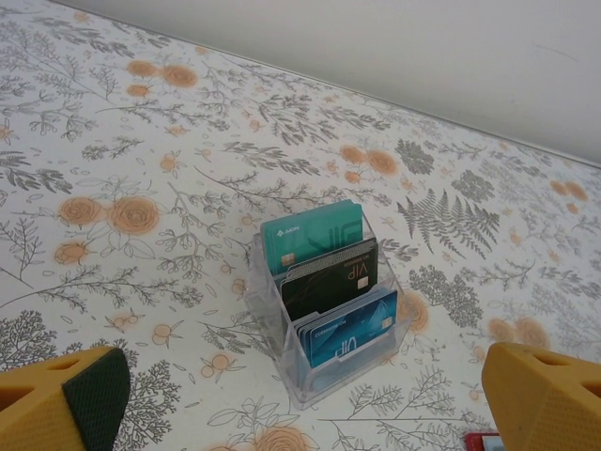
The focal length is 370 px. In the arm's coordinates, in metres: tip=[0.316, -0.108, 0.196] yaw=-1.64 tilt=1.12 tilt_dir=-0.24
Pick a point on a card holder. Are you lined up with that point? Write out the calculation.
Card holder: pixel (307, 384)
Where the gripper would land if it went straight down: (209, 449)
Gap right in the image ≈ 0.058 m
Gap up in the image ≈ 0.037 m
Image right, in the arm's axes = (cos(yaw), sin(yaw)) = (cos(-1.64), sin(-1.64)) = (-0.069, -0.998)
Image up, in the arm's axes = (-sin(yaw), cos(yaw)) = (0.998, -0.069)
Move = gap right · image right + gap up · image up = 0.058 · (-0.069, -0.998) + 0.037 · (0.998, -0.069) = (0.033, -0.060) m
Goal = tip + move = (0.316, -0.108) + (0.033, -0.060) = (0.349, -0.168) m
Length of the move = √(0.033² + (-0.060)²) = 0.068 m
Lined up (within 0.02 m)? 0.068 ≥ 0.02, so no
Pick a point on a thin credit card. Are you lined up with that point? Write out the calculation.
Thin credit card: pixel (349, 276)
Where the gripper would land if it went straight down: (209, 449)
Gap right in the image ≈ 0.085 m
Gap up in the image ≈ 0.113 m
Image right, in the arm's axes = (cos(yaw), sin(yaw)) = (cos(-1.64), sin(-1.64)) = (-0.069, -0.998)
Image up, in the arm's axes = (-sin(yaw), cos(yaw)) = (0.998, -0.069)
Move = gap right · image right + gap up · image up = 0.085 · (-0.069, -0.998) + 0.113 · (0.998, -0.069) = (0.107, -0.093) m
Goal = tip + move = (0.316, -0.108) + (0.107, -0.093) = (0.423, -0.201) m
Length of the move = √(0.107² + (-0.093)²) = 0.142 m
Lined up (within 0.02 m)? 0.142 ≥ 0.02, so no
